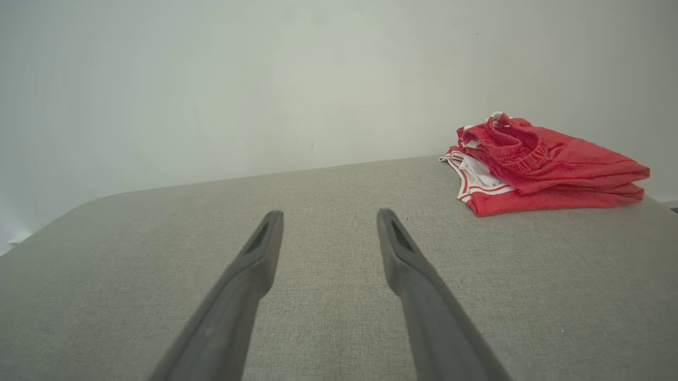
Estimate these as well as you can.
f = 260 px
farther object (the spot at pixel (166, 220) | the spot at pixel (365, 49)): the spot at pixel (365, 49)
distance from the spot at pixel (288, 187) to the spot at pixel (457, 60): 46 centimetres
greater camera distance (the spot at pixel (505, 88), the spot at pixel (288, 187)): the spot at pixel (505, 88)
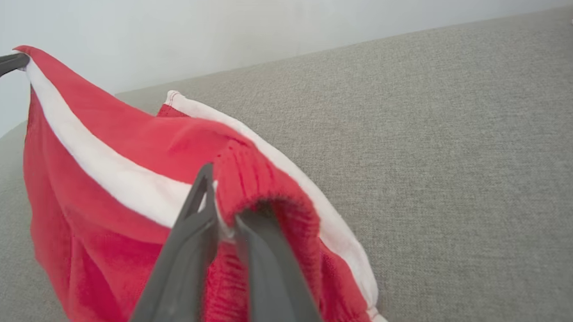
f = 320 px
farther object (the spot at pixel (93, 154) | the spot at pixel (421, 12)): the spot at pixel (421, 12)
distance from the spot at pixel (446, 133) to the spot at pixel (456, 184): 4 centimetres
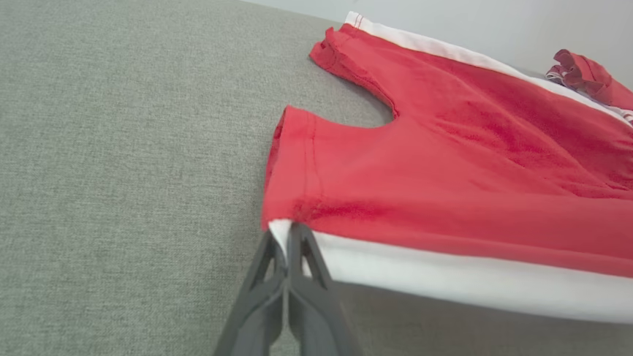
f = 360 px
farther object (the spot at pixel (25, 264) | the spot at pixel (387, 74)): the spot at pixel (387, 74)
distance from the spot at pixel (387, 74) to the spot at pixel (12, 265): 30 centimetres
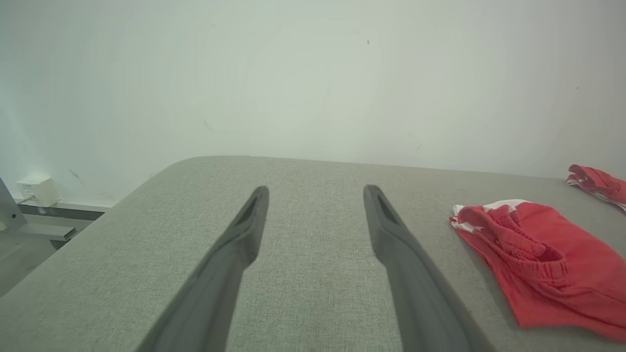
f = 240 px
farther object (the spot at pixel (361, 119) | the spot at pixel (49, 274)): the spot at pixel (361, 119)
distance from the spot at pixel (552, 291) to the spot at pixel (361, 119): 53 centimetres
